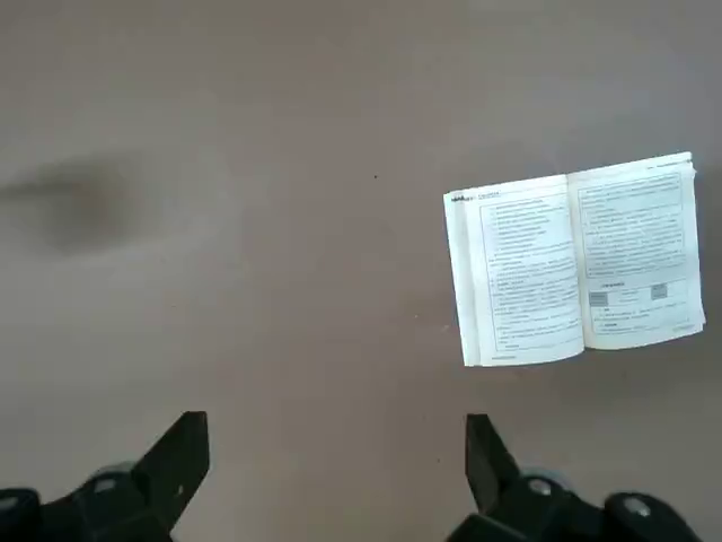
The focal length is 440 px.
Q1. Let me know the depth of the printed page @ (510, 230). (in inches) Number only.
A1. 21.7

Q2. how wide would u say the printed page @ (510, 230) is
(in inches) Number only.
A2. 6.2

Q3. Roughly how long would you say the book is? (in inches) Number only.
A3. 13.5

Q4. Not the length, the width: how wide is the book? (in inches) Number only.
A4. 9.4

Q5. Check the length of the printed page @ (510, 230). (in inches) Number only.
A5. 9.2

Q6. Between the book @ (572, 262) and the printed page @ (510, 230), what's the distance? (in inches) Number only.
A6. 3.9

